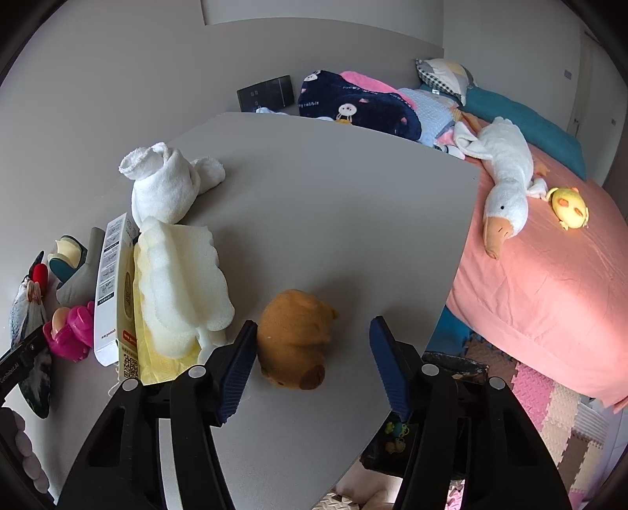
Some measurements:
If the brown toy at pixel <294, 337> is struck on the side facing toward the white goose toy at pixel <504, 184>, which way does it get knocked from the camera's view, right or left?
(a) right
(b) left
(b)

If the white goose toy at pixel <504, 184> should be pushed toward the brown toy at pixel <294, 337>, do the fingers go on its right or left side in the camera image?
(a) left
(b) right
(b)

